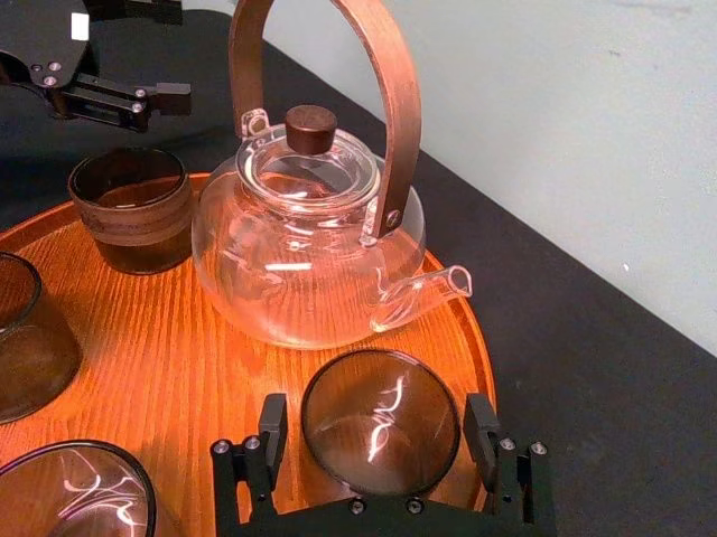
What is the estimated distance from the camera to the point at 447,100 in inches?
16.40

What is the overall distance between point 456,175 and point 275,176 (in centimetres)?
25.6

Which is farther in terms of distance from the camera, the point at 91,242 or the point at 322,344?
the point at 91,242

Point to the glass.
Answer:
[381, 430]

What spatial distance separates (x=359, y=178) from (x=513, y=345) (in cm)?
15.2

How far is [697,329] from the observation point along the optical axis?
1.019ft

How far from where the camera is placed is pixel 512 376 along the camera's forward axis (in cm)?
27.5

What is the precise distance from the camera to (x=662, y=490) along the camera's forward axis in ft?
0.76

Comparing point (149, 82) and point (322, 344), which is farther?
point (149, 82)

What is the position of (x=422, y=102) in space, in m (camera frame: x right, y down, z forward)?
(0.062, -0.175, 0.443)

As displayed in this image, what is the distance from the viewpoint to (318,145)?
22.6cm

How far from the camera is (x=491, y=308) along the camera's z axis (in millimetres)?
313

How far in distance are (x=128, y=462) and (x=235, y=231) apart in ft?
0.40

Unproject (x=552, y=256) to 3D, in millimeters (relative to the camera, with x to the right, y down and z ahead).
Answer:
(157, -15, 360)

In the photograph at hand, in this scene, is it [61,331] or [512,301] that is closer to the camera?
[61,331]

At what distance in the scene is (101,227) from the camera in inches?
10.52

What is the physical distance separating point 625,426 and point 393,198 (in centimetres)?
19.5

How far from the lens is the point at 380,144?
0.46 metres
